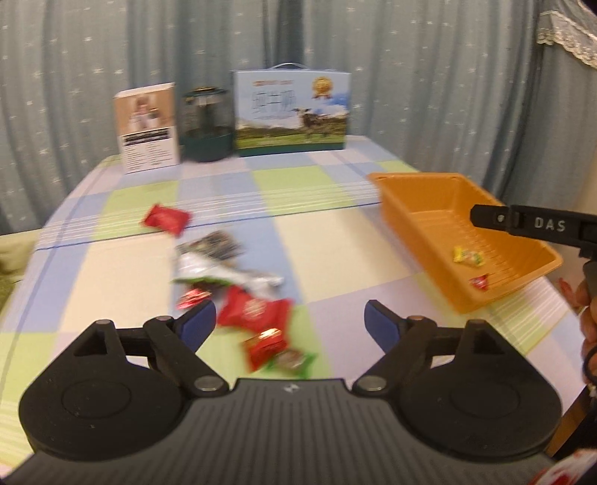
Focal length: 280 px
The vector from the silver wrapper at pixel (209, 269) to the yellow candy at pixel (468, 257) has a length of 0.34 m.
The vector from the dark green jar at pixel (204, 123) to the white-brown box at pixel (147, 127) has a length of 0.13 m.
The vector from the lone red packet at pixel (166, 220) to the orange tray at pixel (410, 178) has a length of 0.39 m.
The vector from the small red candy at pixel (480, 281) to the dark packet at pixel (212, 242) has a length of 0.34 m.
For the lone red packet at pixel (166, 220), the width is 0.04 m.
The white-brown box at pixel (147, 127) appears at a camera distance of 0.52 m.
